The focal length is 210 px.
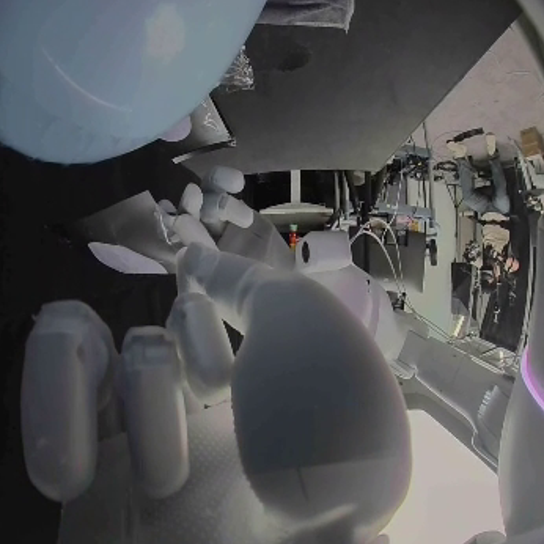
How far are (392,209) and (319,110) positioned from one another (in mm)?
1076

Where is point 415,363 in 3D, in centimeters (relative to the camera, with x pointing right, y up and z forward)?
(31.6, -14.5, 38.6)

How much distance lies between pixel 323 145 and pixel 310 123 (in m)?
0.102

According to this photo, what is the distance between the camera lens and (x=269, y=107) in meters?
0.388

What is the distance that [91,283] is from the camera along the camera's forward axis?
535 mm

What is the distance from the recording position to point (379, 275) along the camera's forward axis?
1358 mm

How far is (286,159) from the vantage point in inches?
24.30

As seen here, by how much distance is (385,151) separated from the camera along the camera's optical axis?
0.511 metres

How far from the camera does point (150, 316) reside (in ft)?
2.723

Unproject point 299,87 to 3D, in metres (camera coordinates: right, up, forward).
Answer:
(0.057, 0.264, 0.333)

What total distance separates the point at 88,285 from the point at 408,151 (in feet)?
5.774

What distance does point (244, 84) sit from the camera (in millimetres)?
311

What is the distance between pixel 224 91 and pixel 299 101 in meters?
0.143

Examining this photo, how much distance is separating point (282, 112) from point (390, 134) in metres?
0.255

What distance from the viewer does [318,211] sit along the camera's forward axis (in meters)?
1.504

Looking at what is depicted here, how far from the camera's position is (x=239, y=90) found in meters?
0.331

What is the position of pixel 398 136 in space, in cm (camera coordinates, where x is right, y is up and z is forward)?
(30.1, 26.0, 42.7)

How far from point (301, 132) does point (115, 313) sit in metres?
0.769
